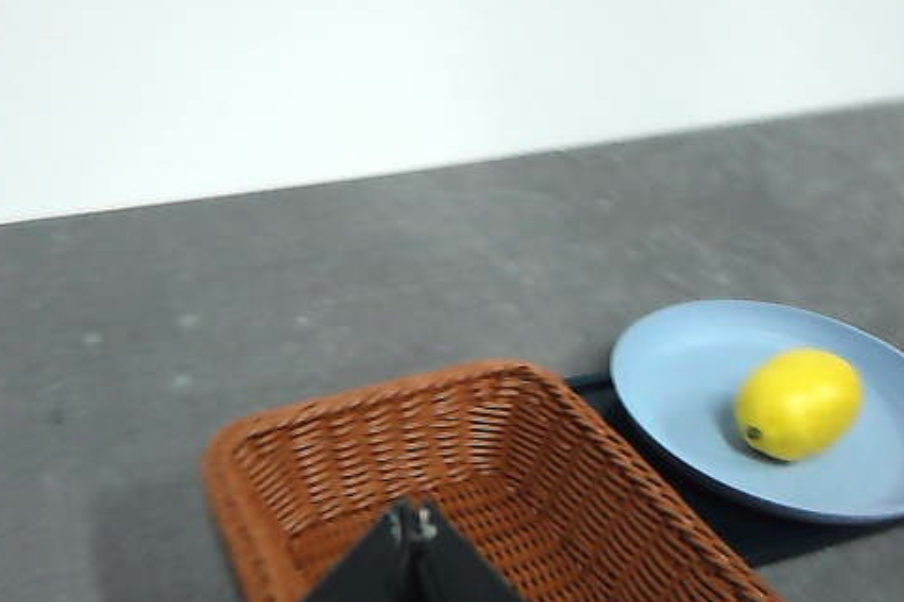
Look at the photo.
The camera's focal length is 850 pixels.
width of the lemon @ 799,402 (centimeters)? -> approximately 7.1 cm
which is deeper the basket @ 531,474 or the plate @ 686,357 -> the plate
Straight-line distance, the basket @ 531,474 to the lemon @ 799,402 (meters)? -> approximately 0.152 m
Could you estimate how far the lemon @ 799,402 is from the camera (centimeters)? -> approximately 46.8 cm
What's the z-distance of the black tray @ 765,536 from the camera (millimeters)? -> approximately 454 mm
